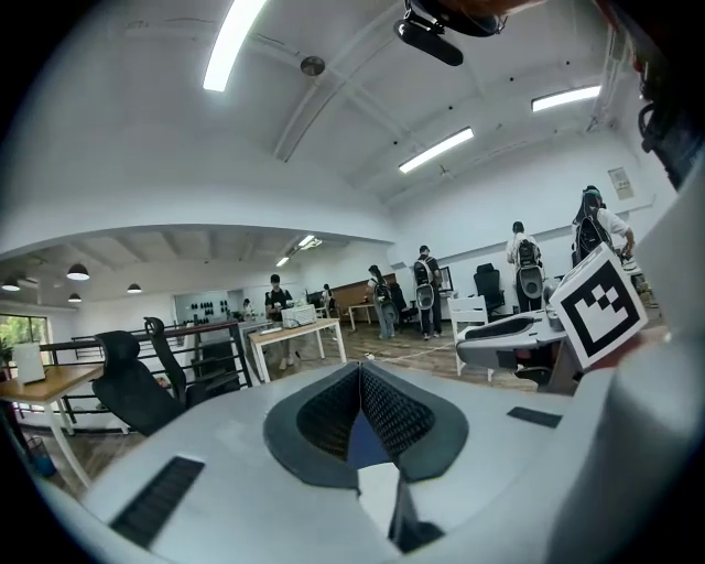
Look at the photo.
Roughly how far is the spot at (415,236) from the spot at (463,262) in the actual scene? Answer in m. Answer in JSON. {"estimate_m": 1.16}
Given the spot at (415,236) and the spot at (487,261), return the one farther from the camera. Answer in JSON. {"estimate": "spot at (415,236)"}
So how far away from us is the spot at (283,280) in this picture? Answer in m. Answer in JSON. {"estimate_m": 5.20}
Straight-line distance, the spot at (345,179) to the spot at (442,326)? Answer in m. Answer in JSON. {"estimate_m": 3.54}
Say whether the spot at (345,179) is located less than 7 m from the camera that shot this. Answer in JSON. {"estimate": true}
